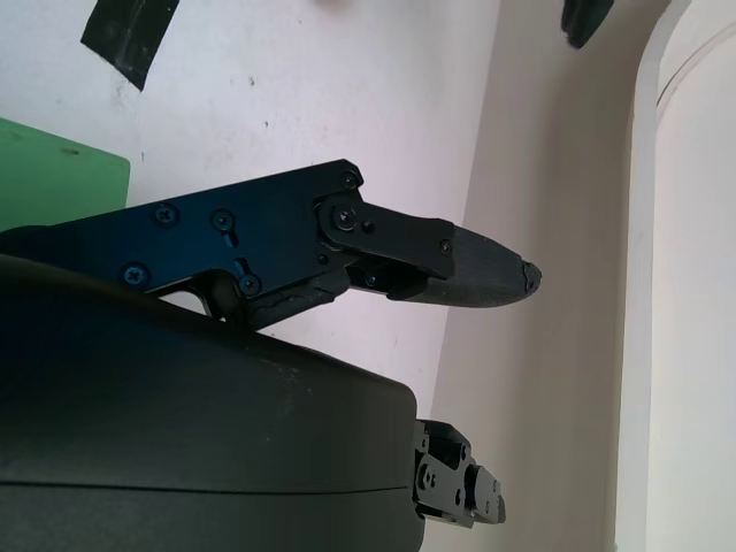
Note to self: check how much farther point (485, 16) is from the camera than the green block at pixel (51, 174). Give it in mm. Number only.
665
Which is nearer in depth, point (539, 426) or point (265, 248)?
point (265, 248)
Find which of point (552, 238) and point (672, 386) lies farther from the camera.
point (552, 238)
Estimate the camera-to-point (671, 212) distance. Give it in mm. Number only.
830
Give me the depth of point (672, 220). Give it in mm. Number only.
824
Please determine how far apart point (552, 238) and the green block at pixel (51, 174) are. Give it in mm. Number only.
879
